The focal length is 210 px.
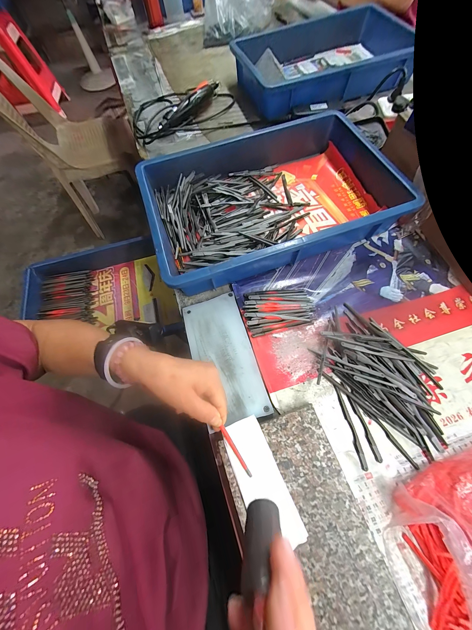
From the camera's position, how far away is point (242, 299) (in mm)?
368

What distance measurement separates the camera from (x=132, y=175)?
4.348 feet

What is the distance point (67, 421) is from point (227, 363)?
205 millimetres

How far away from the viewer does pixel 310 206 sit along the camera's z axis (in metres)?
0.438

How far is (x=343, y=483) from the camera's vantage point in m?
0.254

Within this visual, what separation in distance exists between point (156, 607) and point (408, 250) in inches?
22.80

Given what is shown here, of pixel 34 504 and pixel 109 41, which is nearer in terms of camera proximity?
pixel 34 504

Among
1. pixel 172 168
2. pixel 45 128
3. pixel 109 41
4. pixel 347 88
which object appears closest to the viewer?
pixel 172 168

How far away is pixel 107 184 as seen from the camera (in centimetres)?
148.2

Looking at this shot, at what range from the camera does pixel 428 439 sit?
0.283 meters

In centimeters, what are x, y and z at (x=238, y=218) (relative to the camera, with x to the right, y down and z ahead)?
(0.4, -19.0, 42.3)

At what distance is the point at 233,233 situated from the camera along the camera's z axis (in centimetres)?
40.5

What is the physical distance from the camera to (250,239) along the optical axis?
400mm

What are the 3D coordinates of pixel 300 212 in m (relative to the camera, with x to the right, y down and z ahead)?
(0.130, -0.205, 0.432)

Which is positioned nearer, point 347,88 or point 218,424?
point 218,424

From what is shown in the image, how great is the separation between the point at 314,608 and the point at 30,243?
1.991 metres

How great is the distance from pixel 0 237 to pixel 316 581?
2.258 m

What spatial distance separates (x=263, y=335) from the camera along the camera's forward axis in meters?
0.346

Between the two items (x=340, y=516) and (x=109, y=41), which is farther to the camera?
(x=109, y=41)

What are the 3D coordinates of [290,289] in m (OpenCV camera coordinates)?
(0.095, -0.044, 0.372)

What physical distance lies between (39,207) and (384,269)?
213.1 centimetres

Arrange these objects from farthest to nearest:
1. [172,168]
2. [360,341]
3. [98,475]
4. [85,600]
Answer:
[172,168] > [360,341] > [98,475] > [85,600]

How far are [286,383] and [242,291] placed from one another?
165 millimetres
